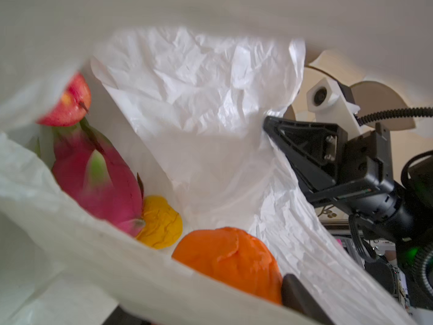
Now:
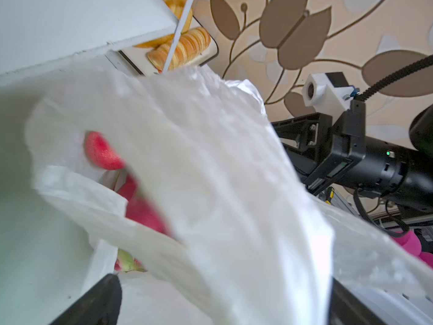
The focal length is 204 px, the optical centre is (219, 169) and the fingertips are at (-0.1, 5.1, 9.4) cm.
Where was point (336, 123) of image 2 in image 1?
[356, 142]
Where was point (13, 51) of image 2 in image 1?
out of view
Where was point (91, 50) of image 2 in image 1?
out of view
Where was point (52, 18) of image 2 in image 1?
out of view
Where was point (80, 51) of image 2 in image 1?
out of view
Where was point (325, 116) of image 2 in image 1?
[341, 130]
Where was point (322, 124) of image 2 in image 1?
[339, 138]
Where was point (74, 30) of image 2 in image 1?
out of view
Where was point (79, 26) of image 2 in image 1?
out of view
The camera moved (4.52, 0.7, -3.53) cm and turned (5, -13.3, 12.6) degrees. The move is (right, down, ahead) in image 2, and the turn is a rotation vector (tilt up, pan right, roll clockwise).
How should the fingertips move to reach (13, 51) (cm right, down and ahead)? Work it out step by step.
In image 1: out of view, so can't triangulate
Depth by eye: about 15.4 cm
Right of the camera: about -15.6 cm
Down from the camera: about -8.4 cm
Offset = (right, down, depth) - fingertips = (-15.6, -8.4, 15.4) - (-0.1, 5.1, 9.4) = (-15.5, -13.5, 6.0) cm
Between the fingers? no
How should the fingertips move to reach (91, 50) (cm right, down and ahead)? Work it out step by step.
In image 1: out of view, so can't triangulate
Depth by eye: about 18.8 cm
Right of the camera: about -11.9 cm
Down from the camera: about -10.3 cm
Offset = (right, down, depth) - fingertips = (-11.9, -10.3, 18.8) - (-0.1, 5.1, 9.4) = (-11.8, -15.4, 9.4) cm
Between the fingers? no
